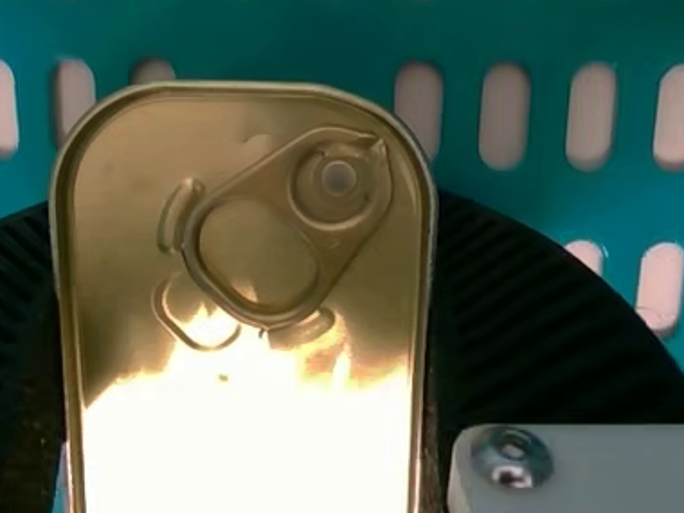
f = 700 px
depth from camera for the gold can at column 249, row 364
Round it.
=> Around 11 cm.
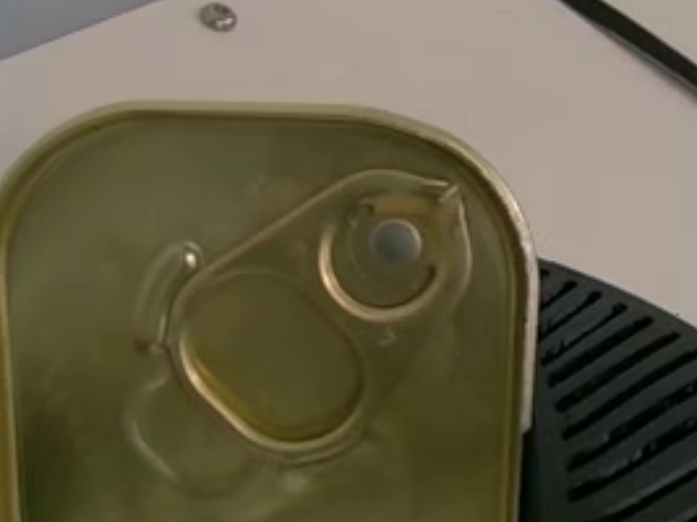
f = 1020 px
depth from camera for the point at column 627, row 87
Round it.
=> Around 44 cm.
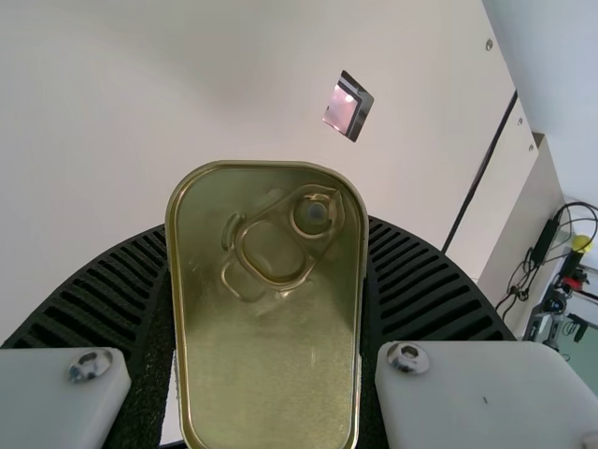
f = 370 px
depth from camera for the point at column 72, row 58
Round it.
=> Around 20 cm.
